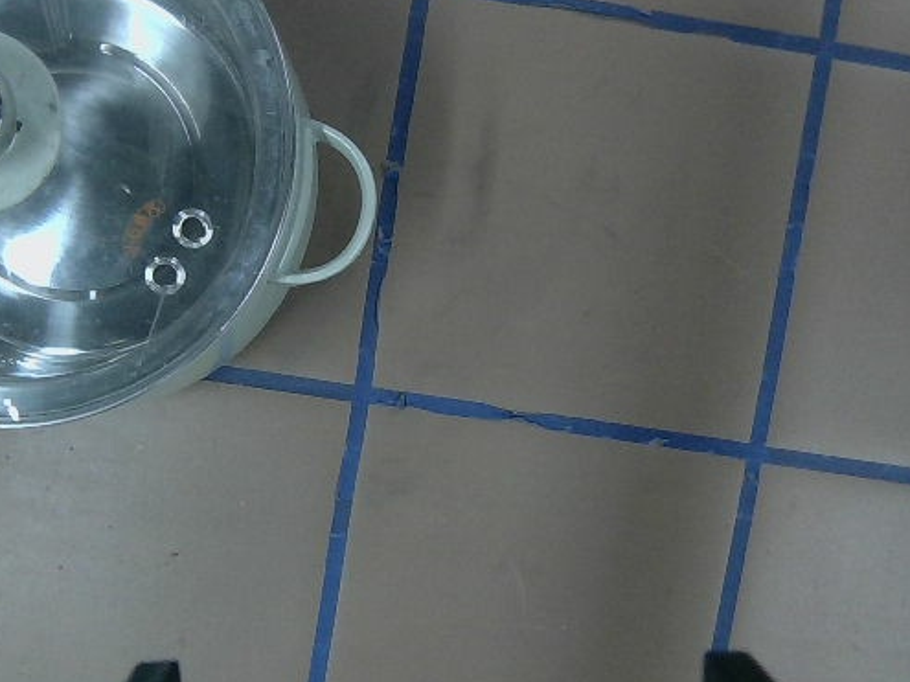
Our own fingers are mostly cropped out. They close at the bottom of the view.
Query: Up or down in the image to point at the lid? Reply in plain English.
Result: To point right at the lid, the image-frame shift for the gripper is up.
Query: Should the hand be moved left or right to match up with the lid? Reply in plain English.
Result: Relative to the gripper, the lid is on the left.
Query: Going 6.9 cm along the direction the fingers point: short of the lid still? Write 1 for yes and 0 for no.
Result: 1
